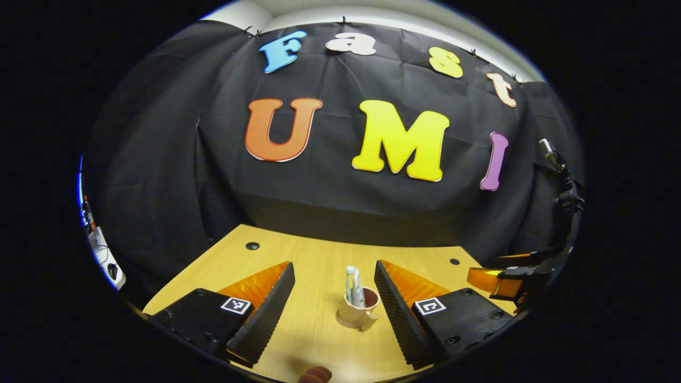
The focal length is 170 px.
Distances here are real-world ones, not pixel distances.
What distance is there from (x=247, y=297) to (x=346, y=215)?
0.622 meters

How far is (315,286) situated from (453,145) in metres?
0.811

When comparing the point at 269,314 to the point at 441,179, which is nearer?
the point at 269,314

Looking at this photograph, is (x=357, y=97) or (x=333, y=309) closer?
(x=333, y=309)

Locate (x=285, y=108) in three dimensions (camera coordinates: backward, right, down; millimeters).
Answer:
(-592, -226, -406)

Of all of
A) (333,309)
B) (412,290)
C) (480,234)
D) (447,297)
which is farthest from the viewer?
(480,234)

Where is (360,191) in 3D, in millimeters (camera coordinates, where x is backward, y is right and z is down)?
(-664, 81, -17)

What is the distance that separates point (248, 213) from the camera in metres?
0.705

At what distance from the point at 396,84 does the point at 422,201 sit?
0.584 meters

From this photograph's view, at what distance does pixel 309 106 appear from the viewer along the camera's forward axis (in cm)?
59.0

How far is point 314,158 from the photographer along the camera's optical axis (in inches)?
25.20

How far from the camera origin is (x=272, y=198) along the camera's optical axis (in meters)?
0.671

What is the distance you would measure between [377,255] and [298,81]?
916 mm

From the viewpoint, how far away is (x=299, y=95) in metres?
0.582

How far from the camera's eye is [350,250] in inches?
27.09

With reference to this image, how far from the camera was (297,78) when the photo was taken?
0.564 m

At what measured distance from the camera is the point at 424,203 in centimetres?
66.3
